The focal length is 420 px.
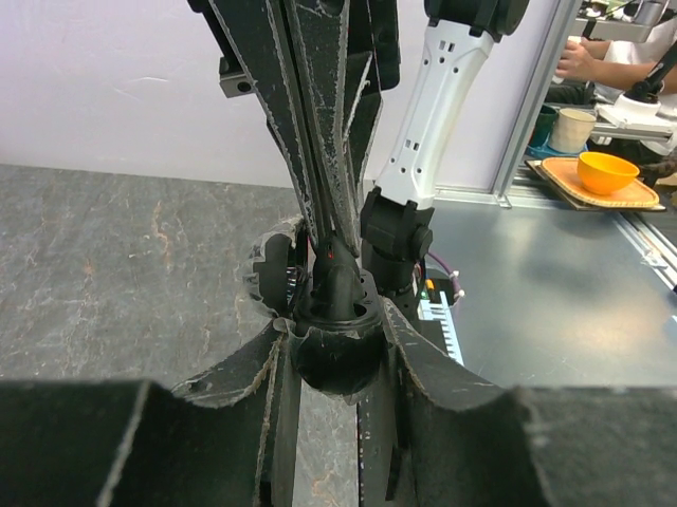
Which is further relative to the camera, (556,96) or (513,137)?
(556,96)

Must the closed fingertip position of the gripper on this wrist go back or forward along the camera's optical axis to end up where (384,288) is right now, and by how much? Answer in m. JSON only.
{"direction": "forward", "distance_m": 0.410}

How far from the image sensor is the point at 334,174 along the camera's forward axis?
0.134m

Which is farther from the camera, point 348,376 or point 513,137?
point 513,137

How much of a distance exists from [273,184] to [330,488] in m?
0.588

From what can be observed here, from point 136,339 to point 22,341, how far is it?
123mm

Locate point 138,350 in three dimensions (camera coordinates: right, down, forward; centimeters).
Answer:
(-23.6, 10.9, 47.2)

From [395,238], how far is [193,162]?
497 mm

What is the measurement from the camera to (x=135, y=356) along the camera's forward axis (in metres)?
0.464

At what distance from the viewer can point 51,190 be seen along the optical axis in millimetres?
703

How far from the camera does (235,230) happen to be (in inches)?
26.18

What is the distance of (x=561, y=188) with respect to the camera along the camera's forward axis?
0.827m

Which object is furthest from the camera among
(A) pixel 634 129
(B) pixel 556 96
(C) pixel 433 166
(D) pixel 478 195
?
(B) pixel 556 96

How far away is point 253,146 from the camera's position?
0.779 m

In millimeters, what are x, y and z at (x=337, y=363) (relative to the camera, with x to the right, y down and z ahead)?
(-2, 31, 120)

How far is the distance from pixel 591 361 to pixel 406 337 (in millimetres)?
521

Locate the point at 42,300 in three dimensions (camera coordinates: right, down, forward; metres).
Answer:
(-0.378, 0.057, 0.514)

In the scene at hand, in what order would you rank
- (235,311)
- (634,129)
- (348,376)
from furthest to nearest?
1. (634,129)
2. (235,311)
3. (348,376)

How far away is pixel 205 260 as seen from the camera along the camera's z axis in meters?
0.604

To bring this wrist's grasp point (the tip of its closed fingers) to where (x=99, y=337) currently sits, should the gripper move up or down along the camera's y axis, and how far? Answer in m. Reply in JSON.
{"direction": "down", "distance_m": 0.077}

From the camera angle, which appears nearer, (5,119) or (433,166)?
(433,166)

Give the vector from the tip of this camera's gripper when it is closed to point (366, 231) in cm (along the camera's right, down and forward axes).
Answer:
(2.8, -4.7, 35.3)

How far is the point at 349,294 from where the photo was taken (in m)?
0.130

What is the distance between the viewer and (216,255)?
61.5cm

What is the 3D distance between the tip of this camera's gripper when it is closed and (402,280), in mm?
406

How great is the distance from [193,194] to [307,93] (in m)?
0.663

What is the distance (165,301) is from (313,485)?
0.975ft
